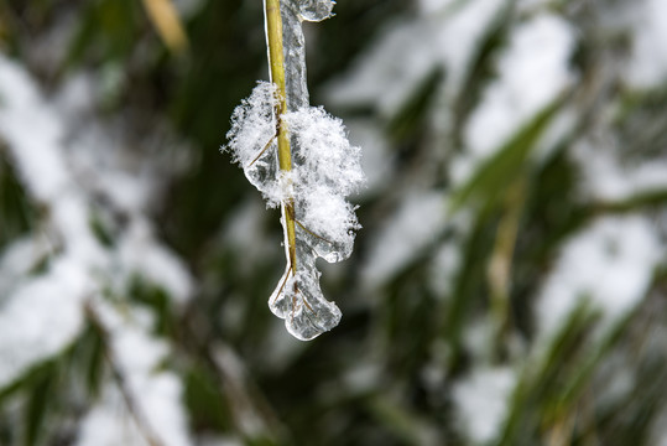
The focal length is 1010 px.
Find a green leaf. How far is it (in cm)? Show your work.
Location: (504, 162)
Edges: (454, 211), (563, 98)
Span in the image = sqrt((563 - 454)^2 + (211 - 98)^2) = 157 px
True span: about 4.5 cm
Distance = focal length * true span / span in the image = 1010 * 4.5 / 157 = 28.9 cm
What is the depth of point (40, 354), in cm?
26.8
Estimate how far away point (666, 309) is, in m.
0.362
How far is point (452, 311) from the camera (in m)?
0.320
